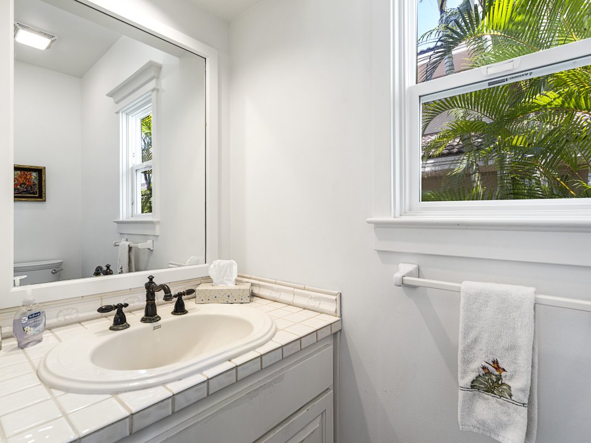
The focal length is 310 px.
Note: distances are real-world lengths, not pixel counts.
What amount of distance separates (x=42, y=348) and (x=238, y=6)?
1671 millimetres

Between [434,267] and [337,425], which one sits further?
[337,425]

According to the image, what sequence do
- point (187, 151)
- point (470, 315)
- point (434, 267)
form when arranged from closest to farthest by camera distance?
point (470, 315), point (434, 267), point (187, 151)

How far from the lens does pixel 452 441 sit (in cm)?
101

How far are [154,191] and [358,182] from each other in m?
0.91

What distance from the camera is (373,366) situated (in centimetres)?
117

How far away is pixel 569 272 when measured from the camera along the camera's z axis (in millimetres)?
830

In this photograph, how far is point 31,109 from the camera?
1.07 m

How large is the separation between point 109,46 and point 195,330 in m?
1.21

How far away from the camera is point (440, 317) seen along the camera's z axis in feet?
3.36

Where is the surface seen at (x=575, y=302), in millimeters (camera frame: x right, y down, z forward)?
(652, 189, 741)

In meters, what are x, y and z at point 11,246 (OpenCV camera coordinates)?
(-0.93, 0.08, 1.02)

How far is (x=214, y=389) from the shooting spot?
2.61 ft

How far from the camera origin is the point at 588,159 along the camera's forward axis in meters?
0.87

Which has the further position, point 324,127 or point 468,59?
point 324,127

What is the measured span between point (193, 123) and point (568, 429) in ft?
5.77

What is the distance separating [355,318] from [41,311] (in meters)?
1.07

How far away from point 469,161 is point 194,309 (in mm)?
1191

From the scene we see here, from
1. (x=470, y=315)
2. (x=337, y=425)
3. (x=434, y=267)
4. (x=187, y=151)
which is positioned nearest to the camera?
(x=470, y=315)

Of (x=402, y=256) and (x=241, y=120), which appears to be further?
(x=241, y=120)

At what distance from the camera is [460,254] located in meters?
0.98

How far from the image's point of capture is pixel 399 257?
110cm

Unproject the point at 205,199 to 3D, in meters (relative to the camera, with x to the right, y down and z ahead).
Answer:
(-0.46, -0.11, 1.58)
